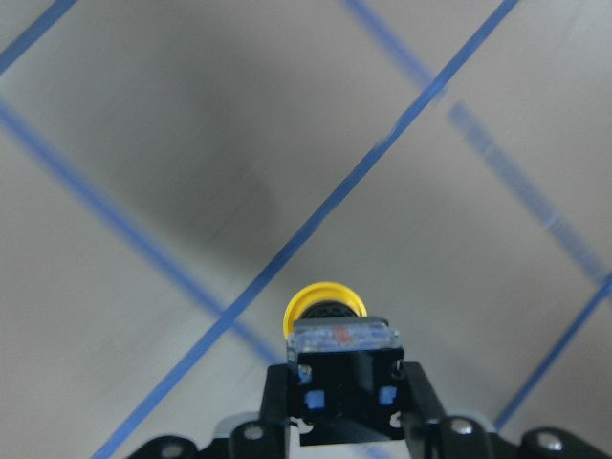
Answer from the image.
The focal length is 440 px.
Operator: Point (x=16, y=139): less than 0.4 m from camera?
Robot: Yes
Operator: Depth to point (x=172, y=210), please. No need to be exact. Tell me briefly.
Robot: The camera's distance to point (x=172, y=210) comes out to 0.35 m.
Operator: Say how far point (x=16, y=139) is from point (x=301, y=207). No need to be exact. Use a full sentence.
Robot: Measured in 3D, the distance from point (x=16, y=139) to point (x=301, y=207) is 0.22 m.
